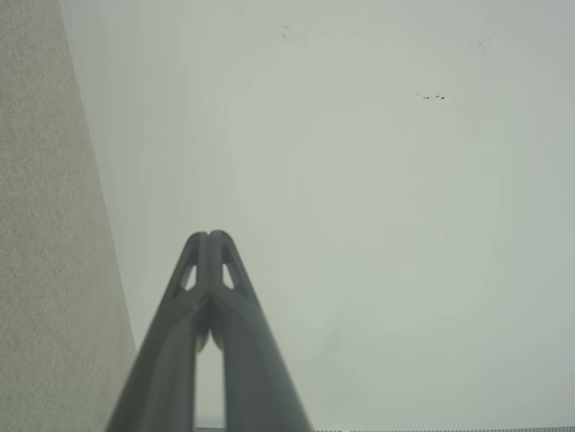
depth from camera for the spot at pixel (336, 148)
Measure in mm. Roughly is fine. Write numbers in words.
six hundred millimetres
Q: distance between the spot at pixel (252, 205) and the spot at pixel (349, 22) (mm)? Roughly is fine. Write numbers in words.
three hundred sixteen millimetres
Please determine how far apart the spot at pixel (483, 165) and the spot at pixel (336, 148) are. Measure in mm. Roughly is fine. Write numbers in words.
two hundred forty-nine millimetres
If I'm looking through this camera, how far away is the spot at pixel (483, 165) (mm)? Roughly is fine. Write numbers in words.
six hundred forty-nine millimetres
Compute the depth of the spot at pixel (306, 34) in camera coordinates. Measure in mm. Roughly is fine. Write numbers in words.
five hundred six millimetres
The spot at pixel (252, 205) further away than the spot at pixel (349, 22)? Yes or no?
yes
Please determine how far apart the spot at pixel (413, 98) and the spot at pixel (406, 260) are. Measure in mm. Roughly is fine. Write numbers in words.
three hundred seventeen millimetres
